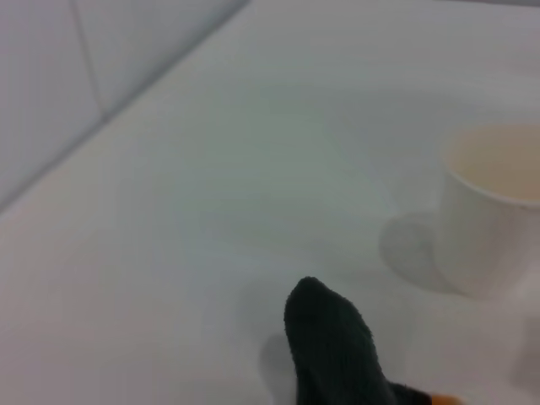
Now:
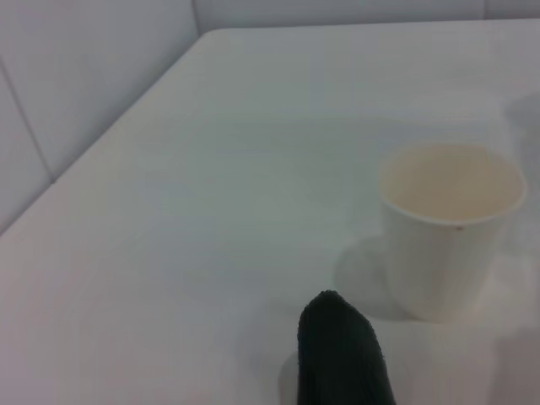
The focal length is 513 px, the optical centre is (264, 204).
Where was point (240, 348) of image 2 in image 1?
[284, 301]
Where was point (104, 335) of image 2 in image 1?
[153, 273]
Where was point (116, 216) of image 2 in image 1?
[167, 162]
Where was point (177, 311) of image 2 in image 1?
[224, 259]
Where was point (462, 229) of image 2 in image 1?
[528, 209]
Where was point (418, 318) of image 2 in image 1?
[461, 294]
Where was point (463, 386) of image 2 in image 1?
[501, 362]
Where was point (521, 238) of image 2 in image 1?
out of view
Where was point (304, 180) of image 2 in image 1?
[354, 148]
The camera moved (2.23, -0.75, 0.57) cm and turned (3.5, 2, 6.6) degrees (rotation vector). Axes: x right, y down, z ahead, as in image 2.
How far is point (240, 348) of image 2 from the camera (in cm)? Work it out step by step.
Match in image 1: (284, 301)
Lens distortion: small
Without the rotation = (284, 301) rotated by (-3.5, -2, -6.6) degrees = (279, 332)
Disparity in x = 279 - 240 = 39 px
Pixels from centre = 279 - 264 = 15 px
Depth = (focal length * move right - pixels from centre * move ahead) / disparity = (513 * 2.23 - 15 * 0.57) / 39 = (1143.99 - 8.55) / 39 = 1135.44 / 39 = 29.1 cm
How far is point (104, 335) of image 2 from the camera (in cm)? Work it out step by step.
Match in image 1: (153, 273)
Lens distortion: small
Without the rotation = (153, 273) rotated by (-3.5, -2, -6.6) degrees = (143, 319)
Disparity in x = 143 - 104 = 39 px
Pixels from centre = 143 - 264 = -121 px
Depth = (focal length * move right - pixels from centre * move ahead) / disparity = (513 * 2.23 - (-121) * 0.57) / 39 = (1143.99 - (-68.97)) / 39 = 1212.96 / 39 = 31.1 cm
